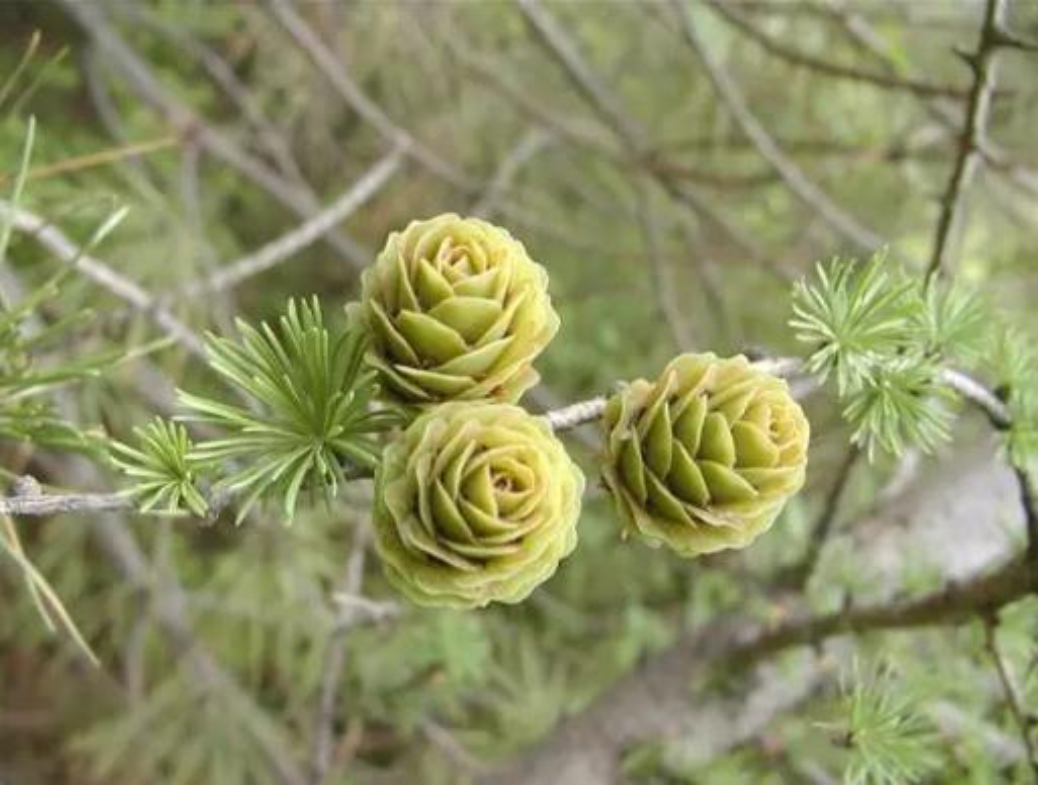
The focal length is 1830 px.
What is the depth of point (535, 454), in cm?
20.8
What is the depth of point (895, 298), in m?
0.24
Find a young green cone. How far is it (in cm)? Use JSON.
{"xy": [705, 454], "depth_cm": 21.5}
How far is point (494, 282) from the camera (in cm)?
21.4
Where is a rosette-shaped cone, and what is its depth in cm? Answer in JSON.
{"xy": [474, 506], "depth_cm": 20.5}
